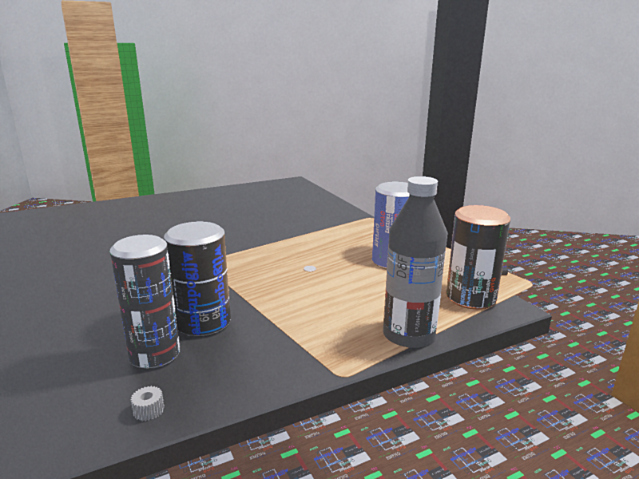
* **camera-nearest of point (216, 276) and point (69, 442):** Point (69, 442)
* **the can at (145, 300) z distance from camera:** 470 millimetres
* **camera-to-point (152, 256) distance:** 459 millimetres
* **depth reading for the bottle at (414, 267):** 502 millimetres
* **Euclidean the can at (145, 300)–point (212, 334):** 112 millimetres
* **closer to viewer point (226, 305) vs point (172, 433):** Point (172, 433)
